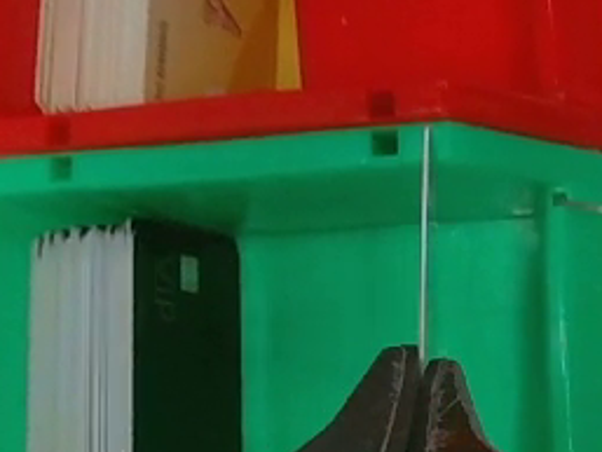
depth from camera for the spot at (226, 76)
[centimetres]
30.6 centimetres.

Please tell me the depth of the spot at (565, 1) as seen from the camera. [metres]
0.252 metres.

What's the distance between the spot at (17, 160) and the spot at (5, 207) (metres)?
0.015 metres.

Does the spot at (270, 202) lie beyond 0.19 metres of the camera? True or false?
True.

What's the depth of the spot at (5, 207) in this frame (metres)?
0.272 metres.

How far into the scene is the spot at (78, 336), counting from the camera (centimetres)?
27.4 centimetres.

